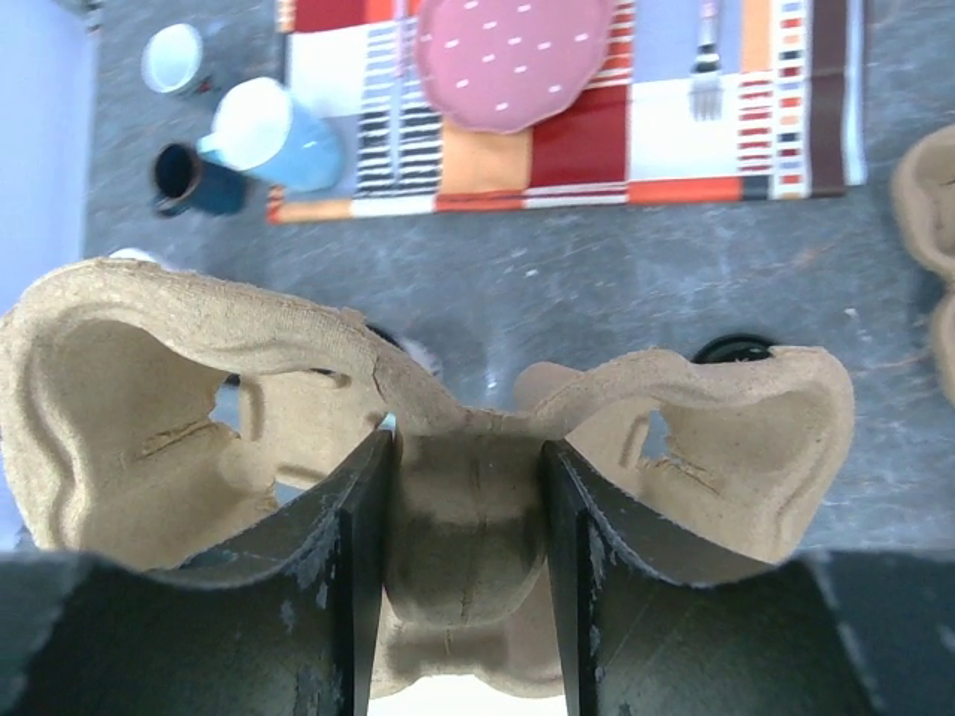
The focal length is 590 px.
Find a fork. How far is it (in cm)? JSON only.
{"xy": [705, 75], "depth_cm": 50.5}
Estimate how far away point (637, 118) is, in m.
0.52
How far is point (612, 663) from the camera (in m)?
0.07
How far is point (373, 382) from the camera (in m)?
0.11
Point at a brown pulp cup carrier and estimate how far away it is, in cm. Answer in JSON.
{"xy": [121, 349], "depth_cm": 13.0}
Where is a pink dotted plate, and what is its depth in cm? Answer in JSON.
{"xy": [502, 63], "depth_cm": 55.9}
